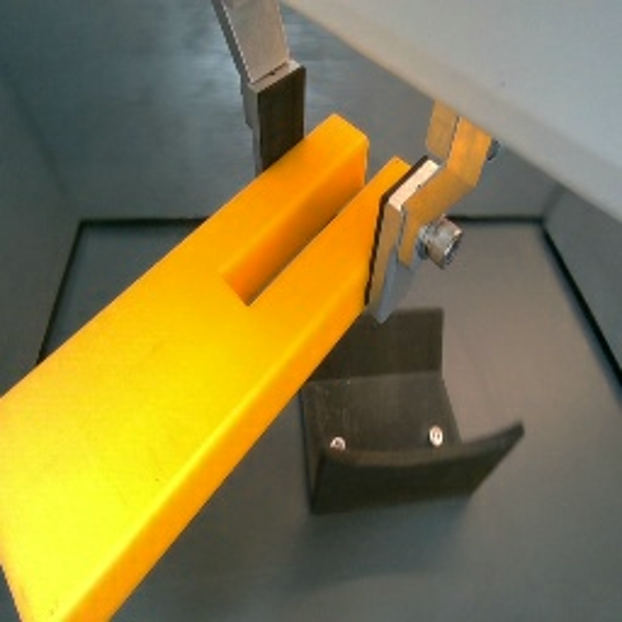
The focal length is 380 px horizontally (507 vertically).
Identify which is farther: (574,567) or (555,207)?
(555,207)

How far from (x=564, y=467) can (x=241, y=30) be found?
0.321m

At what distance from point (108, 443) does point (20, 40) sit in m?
0.392

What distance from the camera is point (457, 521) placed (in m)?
0.267

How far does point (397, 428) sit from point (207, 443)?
0.715ft

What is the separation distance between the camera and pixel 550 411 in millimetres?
315

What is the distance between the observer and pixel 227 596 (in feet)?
0.766

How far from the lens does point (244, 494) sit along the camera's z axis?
0.867 feet

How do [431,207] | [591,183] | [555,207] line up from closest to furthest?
[591,183] → [431,207] → [555,207]

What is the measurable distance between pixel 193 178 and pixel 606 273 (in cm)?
41.1

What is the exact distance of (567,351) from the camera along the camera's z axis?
349 mm

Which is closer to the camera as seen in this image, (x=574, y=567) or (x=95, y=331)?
(x=95, y=331)

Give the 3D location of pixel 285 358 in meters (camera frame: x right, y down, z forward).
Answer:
(-0.005, 0.010, 0.115)

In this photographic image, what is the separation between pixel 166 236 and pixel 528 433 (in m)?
0.352

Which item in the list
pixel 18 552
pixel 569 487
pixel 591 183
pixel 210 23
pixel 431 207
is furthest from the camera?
pixel 210 23

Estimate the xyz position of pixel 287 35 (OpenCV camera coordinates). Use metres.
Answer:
(-0.016, -0.211, 0.381)

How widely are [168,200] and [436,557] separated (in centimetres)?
33.0

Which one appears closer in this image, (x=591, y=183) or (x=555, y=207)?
(x=591, y=183)

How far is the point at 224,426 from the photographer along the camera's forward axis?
0.334ft

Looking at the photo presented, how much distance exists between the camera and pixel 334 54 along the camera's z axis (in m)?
0.388

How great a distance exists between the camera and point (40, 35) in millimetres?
350

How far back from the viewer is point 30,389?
0.337 ft

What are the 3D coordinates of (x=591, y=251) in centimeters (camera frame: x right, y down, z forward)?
(29.2, -4.7, 38.2)
